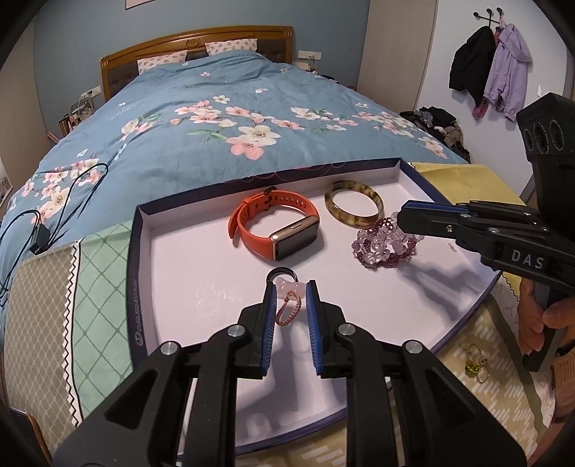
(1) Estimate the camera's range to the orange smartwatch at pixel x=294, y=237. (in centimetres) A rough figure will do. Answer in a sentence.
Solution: In this image, the depth of the orange smartwatch at pixel x=294, y=237 is roughly 16 centimeters.
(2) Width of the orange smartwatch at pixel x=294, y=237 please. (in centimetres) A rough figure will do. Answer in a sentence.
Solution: The orange smartwatch at pixel x=294, y=237 measures 7 centimeters across.
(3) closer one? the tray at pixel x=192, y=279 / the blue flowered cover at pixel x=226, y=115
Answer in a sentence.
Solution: From the camera's viewpoint, the closer of the tray at pixel x=192, y=279 and the blue flowered cover at pixel x=226, y=115 is the tray.
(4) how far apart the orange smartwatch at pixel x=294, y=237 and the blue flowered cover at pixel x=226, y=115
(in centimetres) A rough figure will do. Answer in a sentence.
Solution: The direct distance between the orange smartwatch at pixel x=294, y=237 and the blue flowered cover at pixel x=226, y=115 works out to 51 centimeters.
